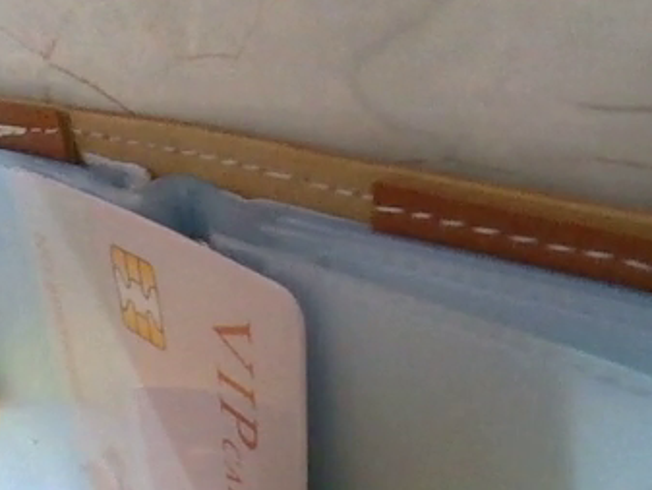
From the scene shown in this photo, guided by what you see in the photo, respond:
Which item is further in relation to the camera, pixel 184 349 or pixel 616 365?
pixel 184 349

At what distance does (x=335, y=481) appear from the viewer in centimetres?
8.1

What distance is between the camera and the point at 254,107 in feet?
0.264

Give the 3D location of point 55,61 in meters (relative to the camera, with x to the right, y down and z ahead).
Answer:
(-0.033, -0.022, 0.093)

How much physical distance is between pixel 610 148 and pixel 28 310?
80 mm

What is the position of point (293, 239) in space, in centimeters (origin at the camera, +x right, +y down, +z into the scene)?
(-0.3, 0.0, 7.4)

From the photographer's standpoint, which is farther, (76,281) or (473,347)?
(76,281)

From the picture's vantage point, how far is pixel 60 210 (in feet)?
0.302

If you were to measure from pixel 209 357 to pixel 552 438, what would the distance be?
0.037 m

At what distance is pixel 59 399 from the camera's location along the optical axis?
111mm

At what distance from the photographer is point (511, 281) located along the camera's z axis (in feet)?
0.213

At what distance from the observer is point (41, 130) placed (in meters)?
0.094

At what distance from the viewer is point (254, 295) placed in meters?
0.074

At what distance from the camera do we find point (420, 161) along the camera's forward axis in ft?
0.240

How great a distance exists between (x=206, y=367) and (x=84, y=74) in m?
0.038

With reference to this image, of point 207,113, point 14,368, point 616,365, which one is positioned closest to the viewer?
point 616,365

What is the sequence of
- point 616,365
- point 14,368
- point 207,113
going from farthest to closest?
point 14,368 > point 207,113 > point 616,365

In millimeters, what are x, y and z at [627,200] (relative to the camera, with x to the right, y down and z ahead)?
(25, -3, 65)

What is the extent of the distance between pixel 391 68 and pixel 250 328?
0.092 ft

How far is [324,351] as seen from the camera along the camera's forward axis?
7.5 cm

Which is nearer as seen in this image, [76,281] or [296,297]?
[296,297]
